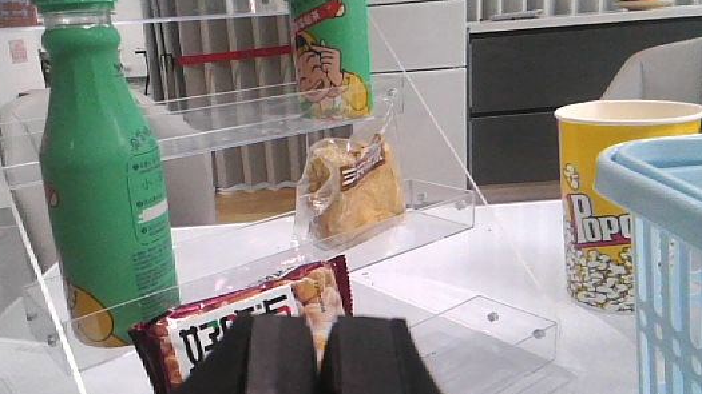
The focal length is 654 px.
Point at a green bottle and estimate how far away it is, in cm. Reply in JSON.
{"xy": [100, 178], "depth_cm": 35.5}
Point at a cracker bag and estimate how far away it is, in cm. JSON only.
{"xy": [203, 322], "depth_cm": 35.9}
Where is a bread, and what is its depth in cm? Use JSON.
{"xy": [347, 184], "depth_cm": 47.9}
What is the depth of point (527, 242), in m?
0.79
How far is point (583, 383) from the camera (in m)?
0.49
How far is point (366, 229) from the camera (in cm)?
50.6
